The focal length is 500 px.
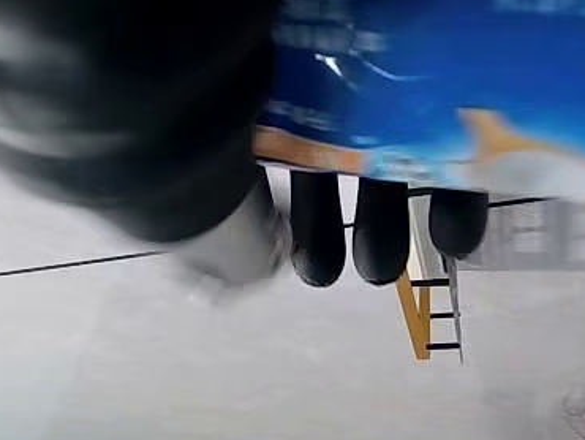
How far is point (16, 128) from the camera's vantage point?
66 millimetres

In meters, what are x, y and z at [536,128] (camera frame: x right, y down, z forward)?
(0.039, -0.015, 0.077)

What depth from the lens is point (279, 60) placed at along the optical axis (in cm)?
8.3

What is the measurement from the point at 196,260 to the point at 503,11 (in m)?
0.074

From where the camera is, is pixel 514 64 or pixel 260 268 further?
pixel 260 268

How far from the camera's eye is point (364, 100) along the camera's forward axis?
84 millimetres

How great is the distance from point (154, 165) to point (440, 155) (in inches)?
1.88

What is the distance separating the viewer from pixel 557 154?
80mm

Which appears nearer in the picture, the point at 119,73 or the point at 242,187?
the point at 119,73

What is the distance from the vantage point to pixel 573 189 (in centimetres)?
8.6

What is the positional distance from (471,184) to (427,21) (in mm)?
31

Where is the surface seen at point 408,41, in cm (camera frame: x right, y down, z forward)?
(1.8, -2.7, 7.6)

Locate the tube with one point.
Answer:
(577, 76)

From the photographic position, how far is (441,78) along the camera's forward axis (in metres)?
0.077

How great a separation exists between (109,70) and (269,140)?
4.1 cm

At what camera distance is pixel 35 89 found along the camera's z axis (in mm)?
61

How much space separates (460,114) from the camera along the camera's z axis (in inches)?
3.13

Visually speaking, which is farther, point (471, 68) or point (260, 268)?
point (260, 268)
